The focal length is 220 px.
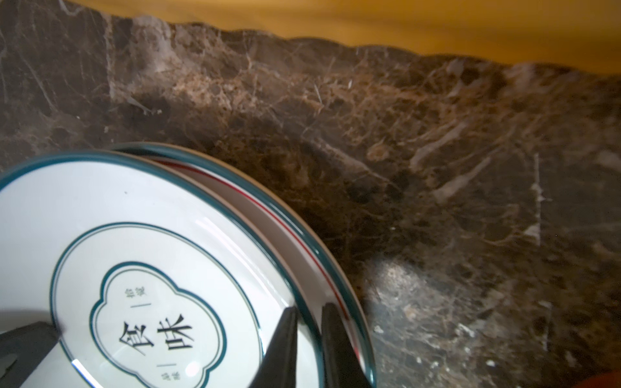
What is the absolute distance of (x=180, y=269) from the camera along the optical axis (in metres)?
0.116

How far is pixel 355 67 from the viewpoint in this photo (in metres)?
0.086

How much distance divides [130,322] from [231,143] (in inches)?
4.94

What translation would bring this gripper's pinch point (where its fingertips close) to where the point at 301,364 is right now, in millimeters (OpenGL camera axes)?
(-4, -29, -12)

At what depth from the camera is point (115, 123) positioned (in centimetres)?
12.0

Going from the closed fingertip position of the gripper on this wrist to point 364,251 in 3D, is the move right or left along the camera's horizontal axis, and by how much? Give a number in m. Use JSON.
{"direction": "right", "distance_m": 0.026}

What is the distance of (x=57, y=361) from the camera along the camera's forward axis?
13.6 cm

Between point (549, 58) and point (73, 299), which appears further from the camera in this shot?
point (73, 299)

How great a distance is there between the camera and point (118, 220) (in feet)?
0.367

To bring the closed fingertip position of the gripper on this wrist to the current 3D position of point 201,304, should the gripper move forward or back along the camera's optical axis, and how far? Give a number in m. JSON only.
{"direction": "forward", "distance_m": 0.025}

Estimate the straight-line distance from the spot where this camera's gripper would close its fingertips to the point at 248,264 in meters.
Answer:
0.034

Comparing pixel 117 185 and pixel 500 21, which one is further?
pixel 117 185

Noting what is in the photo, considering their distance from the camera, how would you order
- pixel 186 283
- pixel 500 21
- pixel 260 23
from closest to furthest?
pixel 500 21 < pixel 260 23 < pixel 186 283

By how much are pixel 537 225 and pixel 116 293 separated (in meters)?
0.215

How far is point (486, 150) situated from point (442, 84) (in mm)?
29

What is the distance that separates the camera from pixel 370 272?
10.5 centimetres

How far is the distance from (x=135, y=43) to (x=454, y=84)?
0.143 meters

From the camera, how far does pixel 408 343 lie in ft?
0.362

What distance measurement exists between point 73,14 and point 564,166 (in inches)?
8.89

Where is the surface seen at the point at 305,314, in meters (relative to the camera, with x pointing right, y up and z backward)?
(-0.002, -0.047, -0.089)

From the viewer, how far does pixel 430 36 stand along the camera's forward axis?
7.7 cm

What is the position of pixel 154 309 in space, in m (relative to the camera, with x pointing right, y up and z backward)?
(-0.093, -0.065, -0.129)

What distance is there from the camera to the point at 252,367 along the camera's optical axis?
123mm

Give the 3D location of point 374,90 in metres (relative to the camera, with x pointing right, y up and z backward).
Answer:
(0.025, 0.038, -0.086)

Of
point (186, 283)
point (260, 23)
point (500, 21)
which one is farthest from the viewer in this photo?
point (186, 283)

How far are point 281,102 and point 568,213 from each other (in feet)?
0.388
